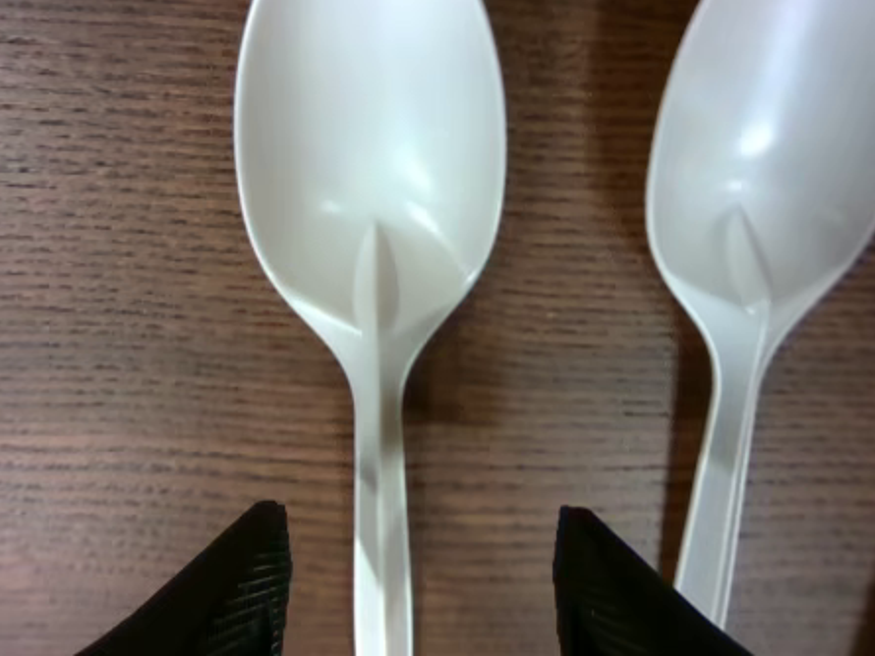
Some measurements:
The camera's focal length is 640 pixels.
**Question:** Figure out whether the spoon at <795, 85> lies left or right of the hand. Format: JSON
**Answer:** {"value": "right"}

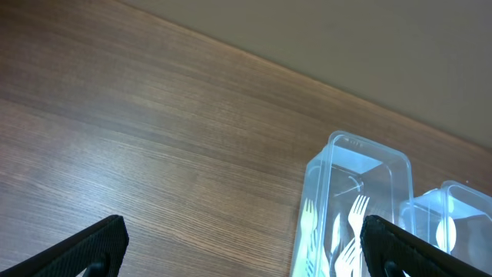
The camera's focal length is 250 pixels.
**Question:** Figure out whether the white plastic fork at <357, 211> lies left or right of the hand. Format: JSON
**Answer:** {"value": "right"}

